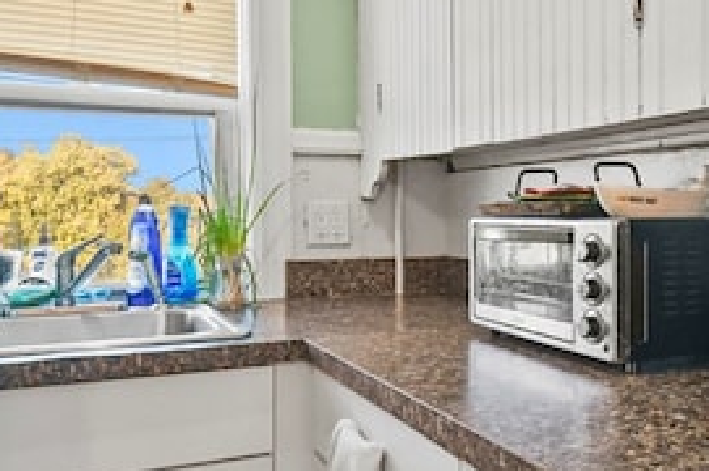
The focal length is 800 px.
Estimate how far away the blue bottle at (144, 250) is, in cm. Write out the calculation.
Endpoints: (146, 194), (144, 306)
Real size: about 27.5 cm
Apparent size = sqrt((146 - 144)^2 + (306 - 194)^2) = 112 px
Depth = focal length * real size / apparent size = 800 * 27.5 / 112 = 196.4 cm
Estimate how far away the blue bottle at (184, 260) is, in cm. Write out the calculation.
Endpoints: (180, 204), (180, 304)
Real size: about 25.1 cm
Apparent size = 304 - 204 = 100 px
Depth = focal length * real size / apparent size = 800 * 25.1 / 100 = 200.8 cm
